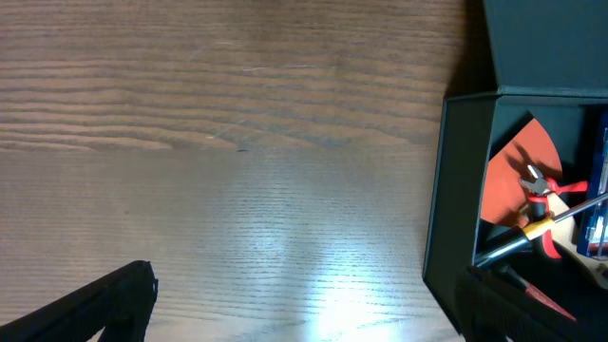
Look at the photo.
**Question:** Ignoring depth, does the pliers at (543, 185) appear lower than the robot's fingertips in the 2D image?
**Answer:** no

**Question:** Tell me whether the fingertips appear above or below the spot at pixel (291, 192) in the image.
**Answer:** below

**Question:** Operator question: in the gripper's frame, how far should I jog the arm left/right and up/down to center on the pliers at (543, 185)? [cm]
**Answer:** 19.8 centimeters to the right and 5.0 centimeters down

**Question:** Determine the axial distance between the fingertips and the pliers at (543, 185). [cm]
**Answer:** 15.3 centimeters

